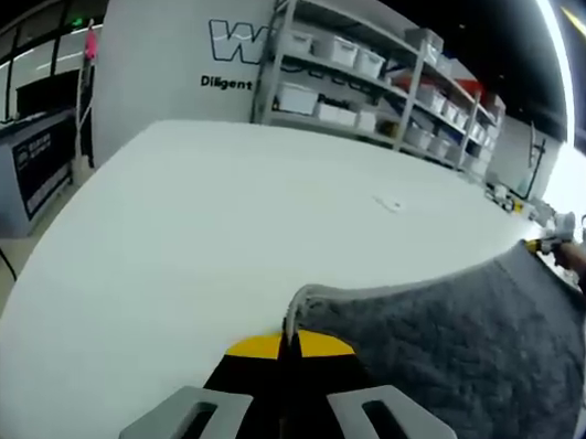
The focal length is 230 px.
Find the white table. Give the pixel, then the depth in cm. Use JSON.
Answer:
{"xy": [204, 218], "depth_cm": 21.1}

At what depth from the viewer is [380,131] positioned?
2862mm

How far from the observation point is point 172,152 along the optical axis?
0.364m

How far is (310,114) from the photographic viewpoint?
2156 millimetres

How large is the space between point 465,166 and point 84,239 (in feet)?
15.235

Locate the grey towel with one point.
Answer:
[458,351]

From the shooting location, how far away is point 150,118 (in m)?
1.861

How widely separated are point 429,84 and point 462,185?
2951 millimetres

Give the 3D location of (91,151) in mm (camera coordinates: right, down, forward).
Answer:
(-2000, -708, 1598)

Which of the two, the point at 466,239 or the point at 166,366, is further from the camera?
the point at 466,239

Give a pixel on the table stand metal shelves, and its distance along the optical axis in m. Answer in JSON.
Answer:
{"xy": [370, 76], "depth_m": 1.803}

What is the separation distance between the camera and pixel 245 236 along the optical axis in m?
0.200

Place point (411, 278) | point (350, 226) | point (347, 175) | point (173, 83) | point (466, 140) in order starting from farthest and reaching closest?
point (466, 140), point (173, 83), point (347, 175), point (350, 226), point (411, 278)

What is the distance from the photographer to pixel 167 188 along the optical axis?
24.9 cm

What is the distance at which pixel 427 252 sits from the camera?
0.247 m

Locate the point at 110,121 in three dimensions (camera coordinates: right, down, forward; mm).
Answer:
(-1806, -1007, 1652)

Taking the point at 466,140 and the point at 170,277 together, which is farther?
the point at 466,140

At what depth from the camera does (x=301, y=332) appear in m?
0.104

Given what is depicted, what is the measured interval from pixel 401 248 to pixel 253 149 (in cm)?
34.8

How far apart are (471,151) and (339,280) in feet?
17.207
